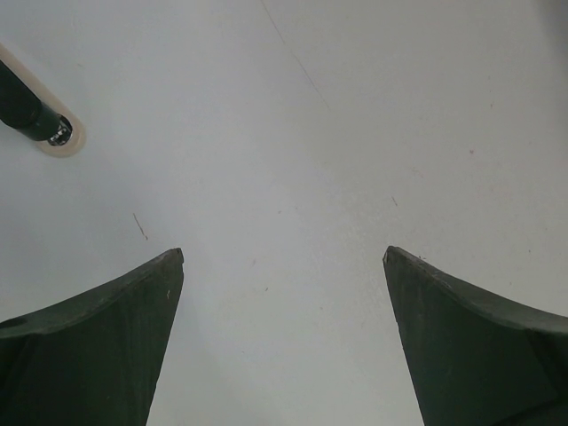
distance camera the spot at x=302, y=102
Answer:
0.329 metres
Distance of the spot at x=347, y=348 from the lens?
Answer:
0.333 metres
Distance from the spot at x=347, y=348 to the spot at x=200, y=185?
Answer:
0.207 metres
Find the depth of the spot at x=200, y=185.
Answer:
0.307 metres
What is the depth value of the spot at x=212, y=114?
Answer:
0.311 metres
